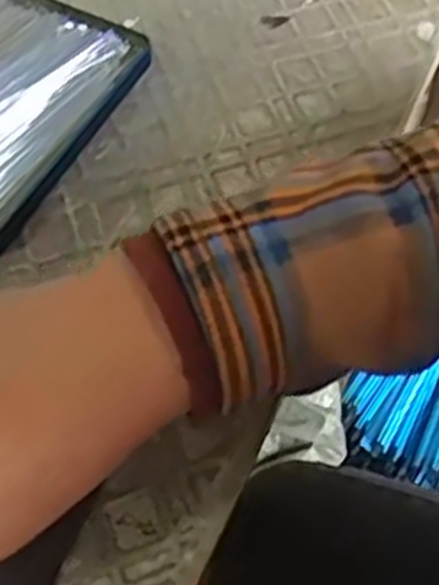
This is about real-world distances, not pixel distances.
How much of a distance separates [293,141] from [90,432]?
0.633 feet

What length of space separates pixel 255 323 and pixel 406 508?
33.6 cm

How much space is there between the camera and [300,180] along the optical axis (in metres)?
0.275

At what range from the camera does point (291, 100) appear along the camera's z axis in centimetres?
40.6

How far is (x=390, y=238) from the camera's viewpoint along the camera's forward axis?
0.260 meters

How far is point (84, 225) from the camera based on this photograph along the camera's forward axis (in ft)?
1.230

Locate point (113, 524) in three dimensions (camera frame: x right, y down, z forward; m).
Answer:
(-0.035, 0.078, 0.319)

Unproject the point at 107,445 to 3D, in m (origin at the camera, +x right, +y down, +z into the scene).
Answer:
(-0.030, 0.041, 0.252)

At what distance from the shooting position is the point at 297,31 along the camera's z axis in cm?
42.7

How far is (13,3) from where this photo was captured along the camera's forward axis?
1.398 ft

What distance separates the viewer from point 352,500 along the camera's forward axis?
0.565 metres

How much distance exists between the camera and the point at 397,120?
1.348 feet

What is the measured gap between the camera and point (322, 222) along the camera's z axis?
0.263 metres

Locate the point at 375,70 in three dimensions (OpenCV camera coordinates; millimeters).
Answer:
(75, -107, 416)

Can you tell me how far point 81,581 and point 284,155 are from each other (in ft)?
0.621

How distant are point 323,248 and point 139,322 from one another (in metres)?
0.057
